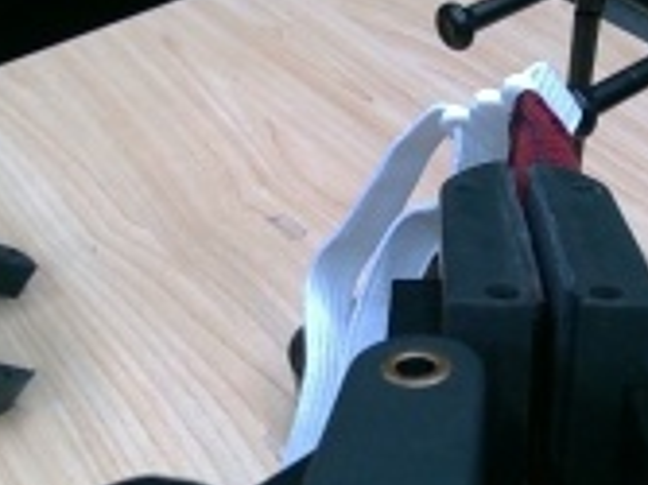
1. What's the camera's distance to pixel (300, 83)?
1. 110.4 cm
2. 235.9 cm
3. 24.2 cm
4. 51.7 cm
4.
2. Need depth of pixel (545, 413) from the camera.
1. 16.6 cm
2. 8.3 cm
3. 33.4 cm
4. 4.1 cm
2.
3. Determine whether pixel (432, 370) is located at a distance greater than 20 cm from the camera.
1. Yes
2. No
2.
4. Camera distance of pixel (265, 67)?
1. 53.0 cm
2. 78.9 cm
1.
